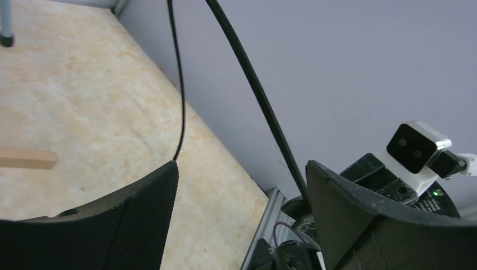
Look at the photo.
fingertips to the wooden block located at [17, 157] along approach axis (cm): 9.3
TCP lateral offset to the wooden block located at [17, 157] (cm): 28.6 left
